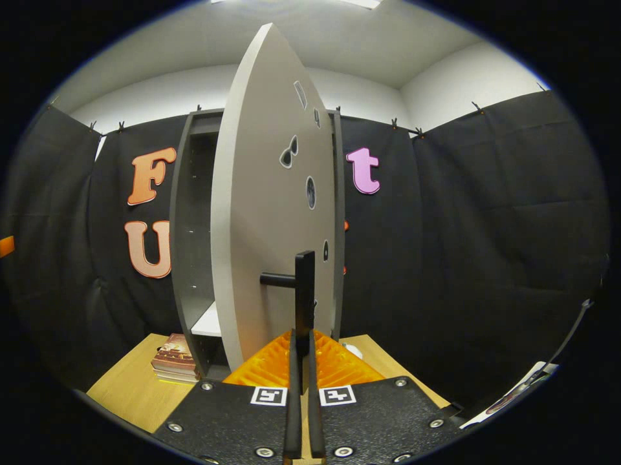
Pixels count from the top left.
| pixel (423,349) depth from viewpoint | 43cm. |
| distance between pixel (430,190) and pixel (350,312) | 42cm. |
| pixel (350,312) camera range | 46cm. |
| depth reading for pixel (409,165) | 50cm. |
